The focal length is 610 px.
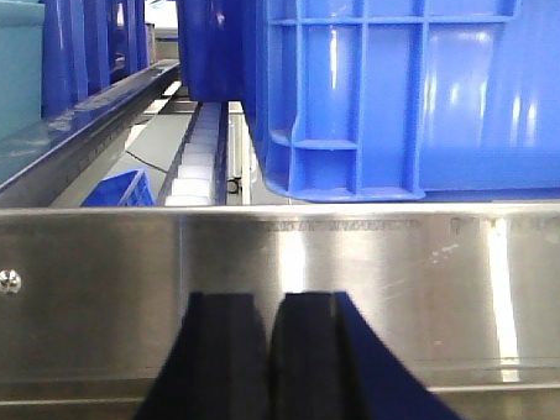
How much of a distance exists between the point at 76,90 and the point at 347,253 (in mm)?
382

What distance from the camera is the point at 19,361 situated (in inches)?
8.90

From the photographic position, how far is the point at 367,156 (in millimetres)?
289

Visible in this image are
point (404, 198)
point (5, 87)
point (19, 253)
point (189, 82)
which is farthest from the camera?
point (189, 82)

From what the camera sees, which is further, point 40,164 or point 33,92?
point 33,92

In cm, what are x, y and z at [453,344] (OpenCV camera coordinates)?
(6.7, 5.2, 24.2)

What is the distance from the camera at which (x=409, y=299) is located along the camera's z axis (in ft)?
0.783

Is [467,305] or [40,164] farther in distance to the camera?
[40,164]

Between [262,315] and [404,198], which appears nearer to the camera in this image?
[262,315]

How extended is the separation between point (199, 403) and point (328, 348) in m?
0.024

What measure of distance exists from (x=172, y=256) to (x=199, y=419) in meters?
0.148

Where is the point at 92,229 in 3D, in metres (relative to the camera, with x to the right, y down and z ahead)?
(-0.067, 0.007, 0.218)

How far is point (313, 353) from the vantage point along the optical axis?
9.7cm

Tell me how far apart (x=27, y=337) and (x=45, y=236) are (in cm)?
3.9

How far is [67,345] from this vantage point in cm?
22.7

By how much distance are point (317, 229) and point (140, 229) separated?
0.065 meters

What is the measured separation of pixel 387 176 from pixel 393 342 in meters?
0.085

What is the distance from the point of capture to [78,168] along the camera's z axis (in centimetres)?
46.1

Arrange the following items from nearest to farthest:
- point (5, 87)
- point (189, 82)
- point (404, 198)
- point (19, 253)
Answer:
point (19, 253) < point (404, 198) < point (5, 87) < point (189, 82)

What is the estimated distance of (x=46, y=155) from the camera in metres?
0.363

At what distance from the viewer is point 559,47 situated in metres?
0.278

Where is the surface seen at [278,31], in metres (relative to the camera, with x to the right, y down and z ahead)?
(-0.001, -0.083, 0.277)

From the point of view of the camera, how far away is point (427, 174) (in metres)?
0.294
